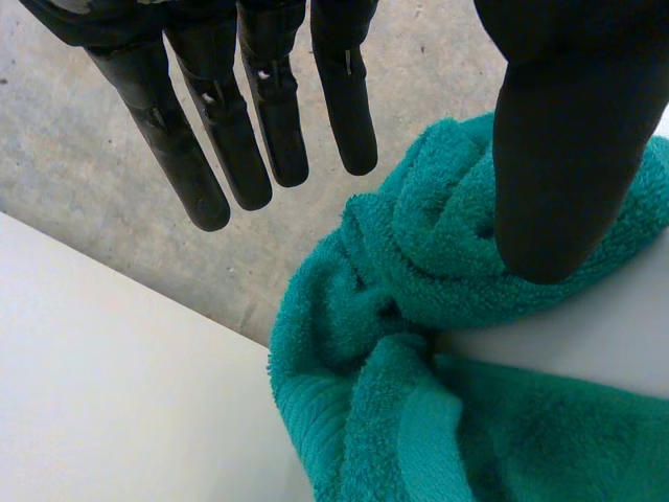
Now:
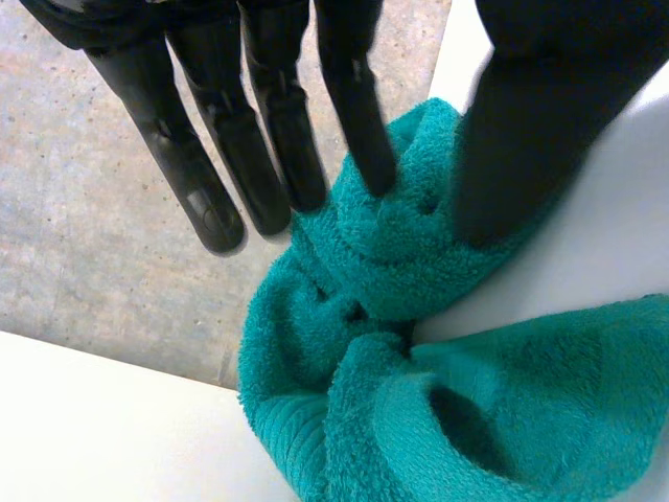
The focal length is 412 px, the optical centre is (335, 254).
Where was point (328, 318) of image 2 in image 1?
[363, 310]
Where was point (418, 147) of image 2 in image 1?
[490, 165]
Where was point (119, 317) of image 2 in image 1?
[159, 248]
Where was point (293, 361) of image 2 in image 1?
[321, 341]
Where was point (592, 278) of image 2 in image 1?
[643, 358]
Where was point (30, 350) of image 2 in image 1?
[76, 263]
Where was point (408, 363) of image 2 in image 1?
[432, 375]
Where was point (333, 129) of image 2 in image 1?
[401, 105]
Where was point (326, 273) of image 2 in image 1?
[369, 264]
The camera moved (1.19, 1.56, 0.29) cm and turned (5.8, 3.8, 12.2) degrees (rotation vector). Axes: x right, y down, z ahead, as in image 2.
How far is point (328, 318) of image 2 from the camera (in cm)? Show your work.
In image 1: (363, 310)
Lens distortion: small
Corrected for the turn = (363, 310) rotated by (-5.8, -3.8, -12.2) degrees = (352, 348)
Shift in y = 348 − 318 = 30 px
Pixels from centre = 348 − 254 = 94 px
Depth = (focal length × move down − pixels from centre × move ahead) ÷ shift = (412 × 1.56 − 94 × 0.29) ÷ 30 = (642.72 − 27.26) ÷ 30 = 615.46 ÷ 30 = 20.5 cm
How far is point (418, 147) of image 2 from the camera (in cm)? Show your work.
In image 1: (490, 165)
Lens distortion: small
Corrected for the turn = (490, 165) rotated by (-5.8, -3.8, -12.2) degrees = (440, 182)
Shift in y = 182 − 147 = 35 px
Pixels from centre = 182 − 254 = -72 px
Depth = (focal length × move down − pixels from centre × move ahead) ÷ shift = (412 × 1.56 − (-72) × 0.29) ÷ 35 = (642.72 − (-20.88)) ÷ 35 = 663.6 ÷ 35 = 19.0 cm
